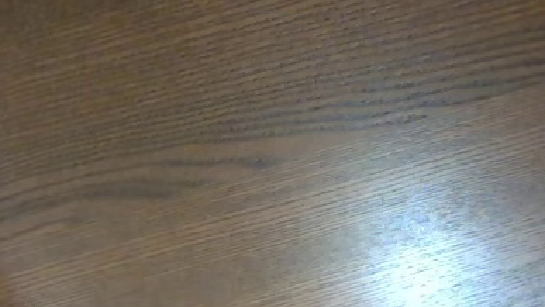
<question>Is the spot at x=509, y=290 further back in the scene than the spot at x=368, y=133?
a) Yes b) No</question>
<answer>a</answer>
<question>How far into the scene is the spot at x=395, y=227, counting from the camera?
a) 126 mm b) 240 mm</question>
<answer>b</answer>
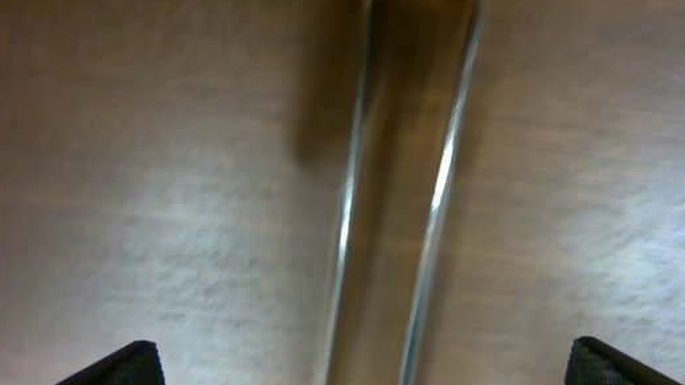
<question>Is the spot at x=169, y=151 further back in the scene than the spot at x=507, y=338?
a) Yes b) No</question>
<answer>b</answer>
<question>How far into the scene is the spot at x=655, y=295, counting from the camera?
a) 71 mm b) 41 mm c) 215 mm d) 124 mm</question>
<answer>d</answer>
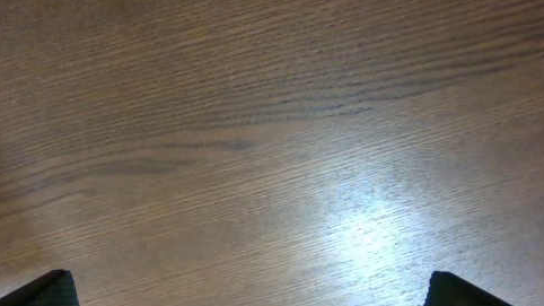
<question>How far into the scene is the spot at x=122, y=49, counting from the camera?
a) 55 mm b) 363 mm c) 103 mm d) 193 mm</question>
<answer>d</answer>
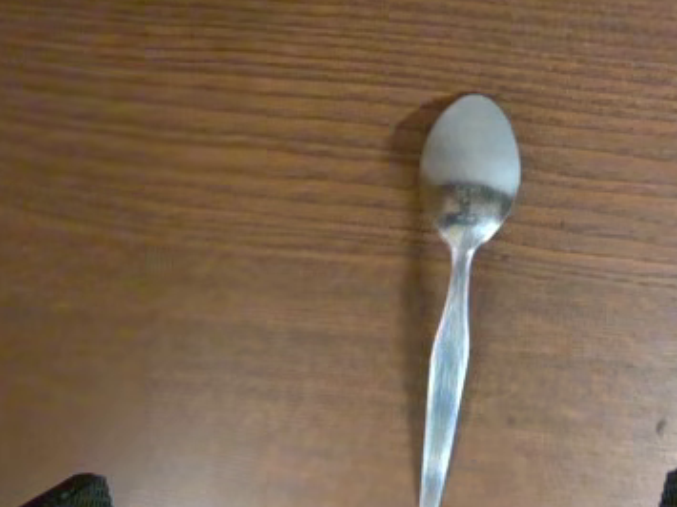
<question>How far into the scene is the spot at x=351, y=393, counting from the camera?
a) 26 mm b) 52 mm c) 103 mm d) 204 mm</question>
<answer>d</answer>
